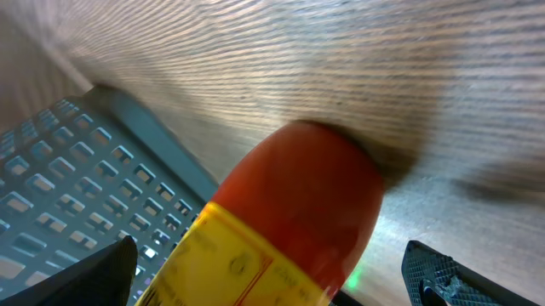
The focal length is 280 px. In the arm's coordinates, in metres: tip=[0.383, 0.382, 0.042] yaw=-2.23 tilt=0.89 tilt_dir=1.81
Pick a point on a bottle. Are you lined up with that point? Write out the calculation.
Bottle: at (289, 213)
Going straight down, the gripper lands at: (346, 149)
Offset right in the picture ≈ -0.001 m
Offset up in the picture ≈ 0.017 m (measured in the arm's xy plane; from this camera angle, the point appears below the landing spot)
Picture right, in the arm's axes = (cos(yaw), sin(yaw)) = (cos(-2.23), sin(-2.23)) = (-0.612, -0.790)
Picture up, in the arm's axes = (-sin(yaw), cos(yaw)) = (0.790, -0.612)
Move = offset right * picture right + offset up * picture up = -0.001 * (-0.612, -0.790) + 0.017 * (0.790, -0.612) = (0.014, -0.010) m
Target = tip + move = (0.383, 0.382) + (0.014, -0.010) = (0.397, 0.372) m
Distance to move = sqrt(0.014^2 + (-0.010)^2) = 0.017 m
Lined up (within 0.02 m)? 0.017 < 0.02, so yes
